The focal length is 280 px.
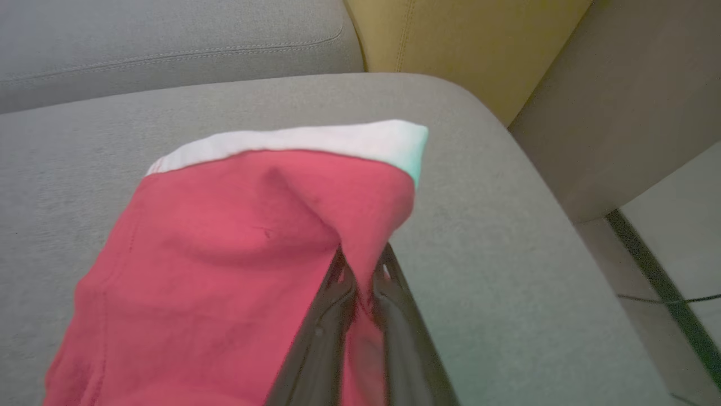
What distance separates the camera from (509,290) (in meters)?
0.200

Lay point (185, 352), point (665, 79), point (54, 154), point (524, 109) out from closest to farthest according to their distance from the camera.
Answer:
point (185, 352)
point (54, 154)
point (665, 79)
point (524, 109)

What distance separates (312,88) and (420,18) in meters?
0.177

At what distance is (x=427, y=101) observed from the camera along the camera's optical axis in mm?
322

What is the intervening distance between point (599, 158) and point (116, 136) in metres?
0.641

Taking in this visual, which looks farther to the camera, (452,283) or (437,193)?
(437,193)

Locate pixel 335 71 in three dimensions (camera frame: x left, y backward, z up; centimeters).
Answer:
(3.9, -42.2, 23.7)

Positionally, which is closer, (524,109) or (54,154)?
(54,154)

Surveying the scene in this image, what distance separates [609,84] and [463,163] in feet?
1.090

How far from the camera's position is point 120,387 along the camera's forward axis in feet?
0.464

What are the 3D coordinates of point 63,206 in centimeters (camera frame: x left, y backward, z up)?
(21.3, -18.9, 1.4)

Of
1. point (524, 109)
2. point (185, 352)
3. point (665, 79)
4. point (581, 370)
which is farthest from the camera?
point (524, 109)

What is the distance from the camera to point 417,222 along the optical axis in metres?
0.219

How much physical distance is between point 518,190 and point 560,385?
164mm

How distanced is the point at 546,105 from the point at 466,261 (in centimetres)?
45.9

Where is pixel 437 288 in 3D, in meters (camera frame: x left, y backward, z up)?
(-0.053, -0.192, -0.043)

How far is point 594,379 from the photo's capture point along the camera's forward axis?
175mm

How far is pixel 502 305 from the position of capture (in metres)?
0.193

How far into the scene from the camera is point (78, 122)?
23.9cm

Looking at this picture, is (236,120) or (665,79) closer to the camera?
(236,120)

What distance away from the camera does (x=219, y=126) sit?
24.8 centimetres

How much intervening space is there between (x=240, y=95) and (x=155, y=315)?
0.738 ft

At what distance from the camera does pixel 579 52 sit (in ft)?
1.367
